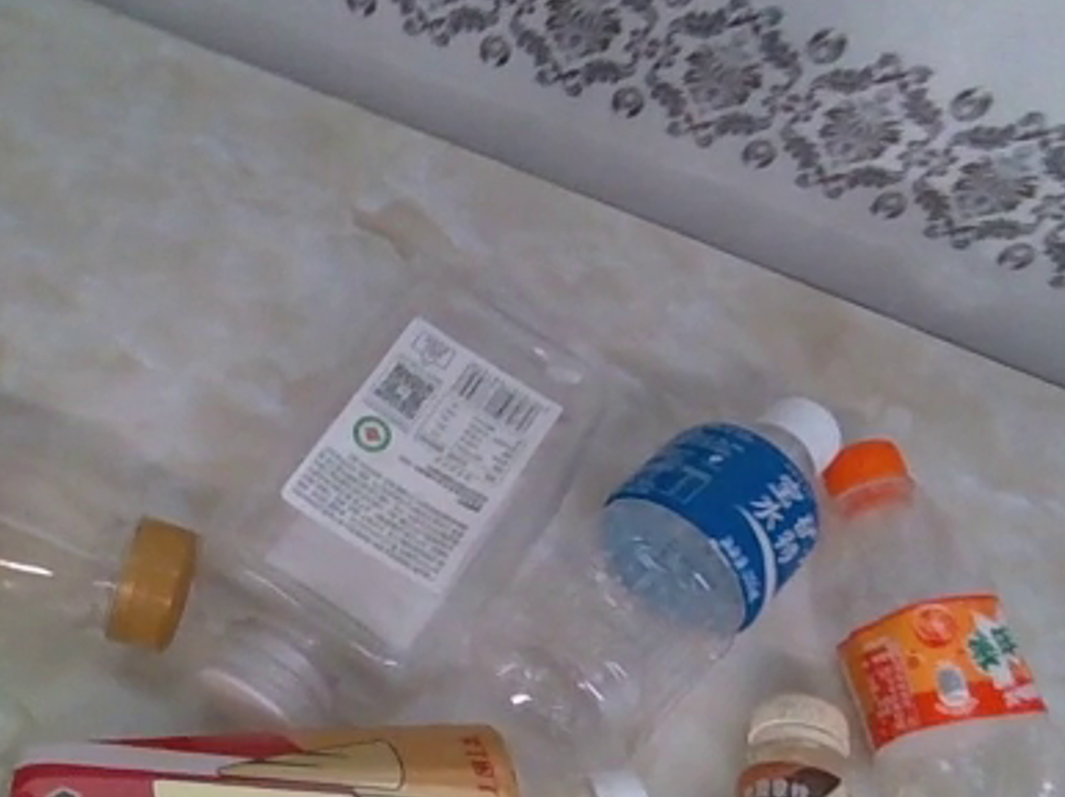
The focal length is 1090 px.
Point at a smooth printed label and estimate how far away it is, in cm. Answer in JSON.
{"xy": [412, 472], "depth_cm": 35.1}
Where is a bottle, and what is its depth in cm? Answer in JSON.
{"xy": [978, 790], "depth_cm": 34.4}
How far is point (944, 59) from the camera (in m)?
0.398
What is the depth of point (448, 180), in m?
0.474
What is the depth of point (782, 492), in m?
0.361
